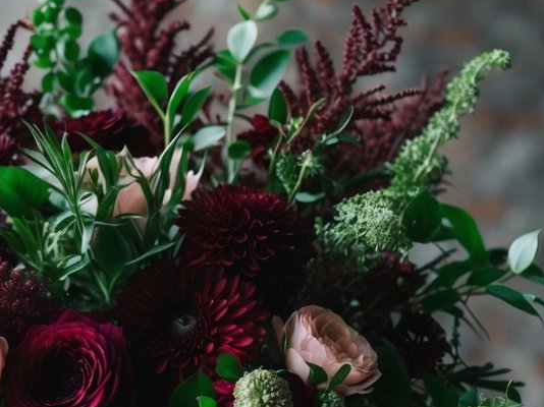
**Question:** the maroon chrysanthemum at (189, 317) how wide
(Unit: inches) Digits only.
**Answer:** 3.2

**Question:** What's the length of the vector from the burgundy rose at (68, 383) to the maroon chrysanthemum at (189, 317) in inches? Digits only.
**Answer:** 3.1

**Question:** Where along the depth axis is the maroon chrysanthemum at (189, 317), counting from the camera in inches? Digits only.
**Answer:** 40.6

